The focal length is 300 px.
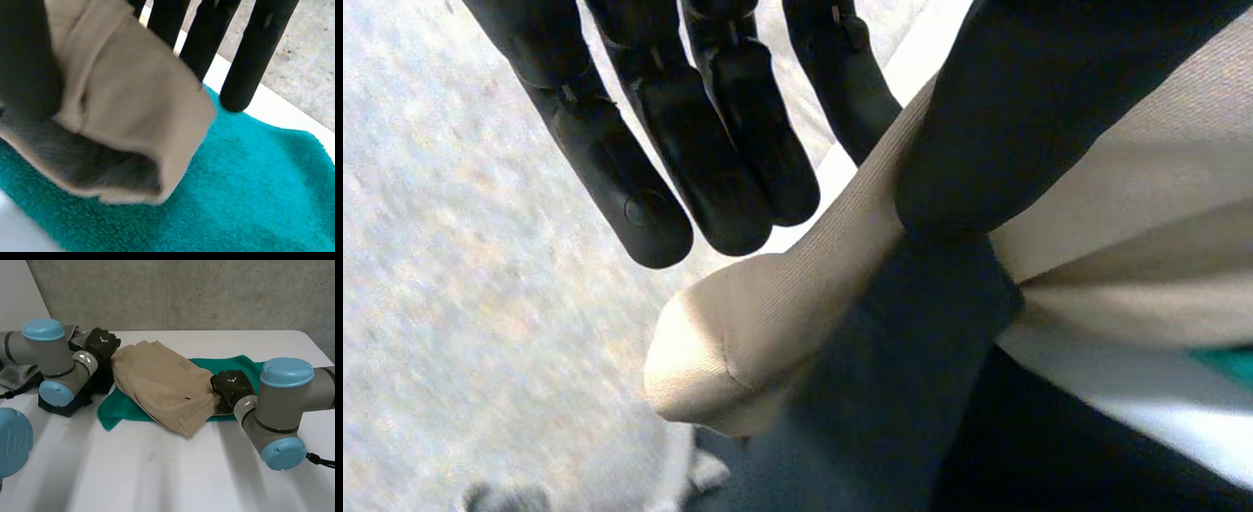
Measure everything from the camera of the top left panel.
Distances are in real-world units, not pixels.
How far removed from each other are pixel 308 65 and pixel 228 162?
1.311 ft

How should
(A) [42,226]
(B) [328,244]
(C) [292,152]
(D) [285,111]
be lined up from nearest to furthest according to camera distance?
(A) [42,226]
(B) [328,244]
(C) [292,152]
(D) [285,111]

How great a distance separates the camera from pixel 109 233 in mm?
146

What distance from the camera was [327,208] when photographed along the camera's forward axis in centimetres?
27.9

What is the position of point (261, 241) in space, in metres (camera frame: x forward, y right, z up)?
(0.193, 0.057, -0.071)

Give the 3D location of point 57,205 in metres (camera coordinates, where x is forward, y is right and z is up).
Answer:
(0.144, -0.054, -0.039)

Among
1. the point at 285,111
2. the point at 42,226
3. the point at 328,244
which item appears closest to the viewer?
the point at 42,226

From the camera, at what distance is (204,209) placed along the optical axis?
19.7cm

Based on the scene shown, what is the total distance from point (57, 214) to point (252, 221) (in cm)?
13.2

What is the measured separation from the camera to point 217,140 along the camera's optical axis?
28.8cm

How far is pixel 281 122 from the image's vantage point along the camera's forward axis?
1.556 feet

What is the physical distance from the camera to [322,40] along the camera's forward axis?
0.559 metres

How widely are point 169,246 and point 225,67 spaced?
439mm

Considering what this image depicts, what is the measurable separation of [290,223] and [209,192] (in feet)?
0.218

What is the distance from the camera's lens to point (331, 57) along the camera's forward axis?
562mm

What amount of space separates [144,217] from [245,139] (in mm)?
181

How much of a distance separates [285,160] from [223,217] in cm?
15.1

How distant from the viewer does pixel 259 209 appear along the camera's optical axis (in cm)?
23.1

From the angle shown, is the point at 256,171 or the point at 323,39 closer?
the point at 256,171

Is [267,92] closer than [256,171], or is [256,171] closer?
[256,171]

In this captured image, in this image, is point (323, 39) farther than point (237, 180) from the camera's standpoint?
Yes

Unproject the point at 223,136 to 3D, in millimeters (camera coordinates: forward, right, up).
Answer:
(300, 53, -9)

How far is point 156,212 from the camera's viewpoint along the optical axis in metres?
0.171
